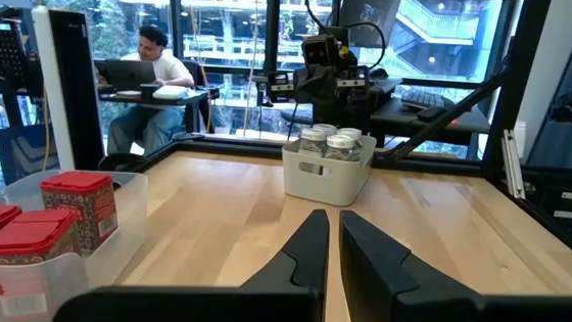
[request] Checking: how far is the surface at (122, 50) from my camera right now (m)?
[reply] 3.129 m
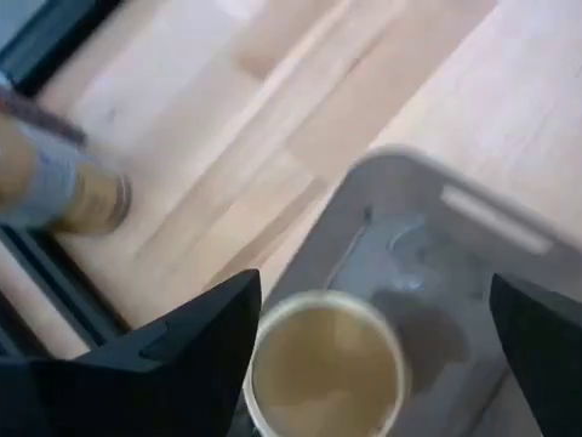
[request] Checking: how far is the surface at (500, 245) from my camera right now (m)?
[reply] 0.238 m
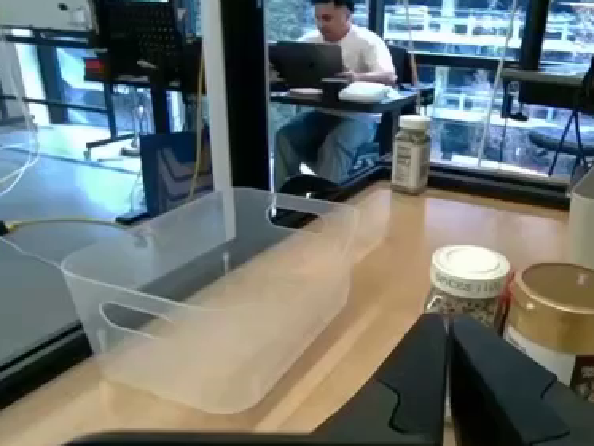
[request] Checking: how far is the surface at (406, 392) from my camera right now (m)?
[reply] 0.067 m
